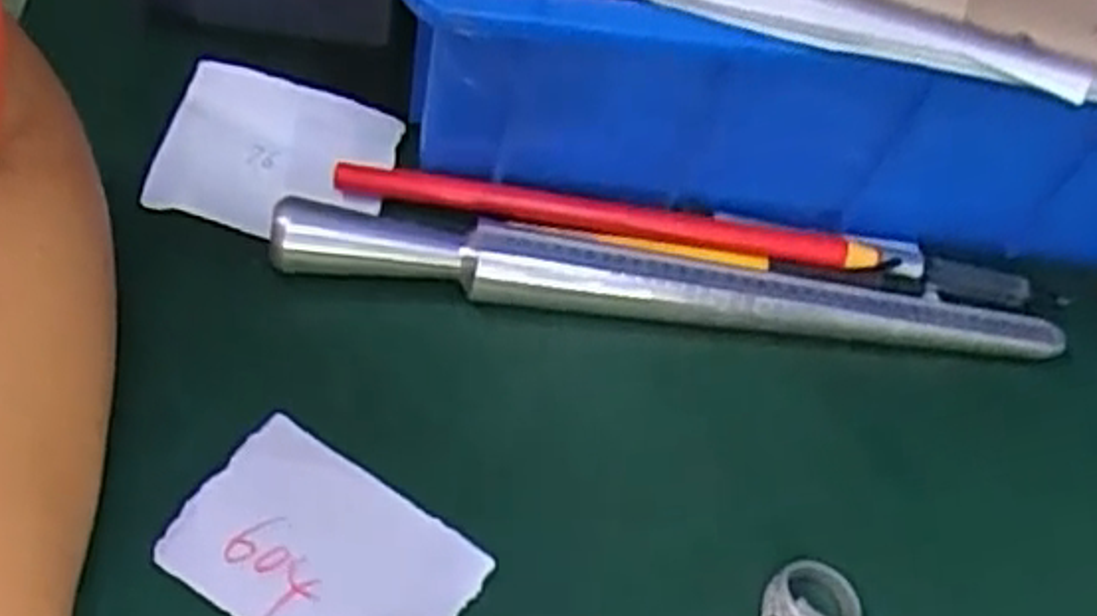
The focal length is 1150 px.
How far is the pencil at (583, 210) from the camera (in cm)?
35.7
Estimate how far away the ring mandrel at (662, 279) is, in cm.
34.5
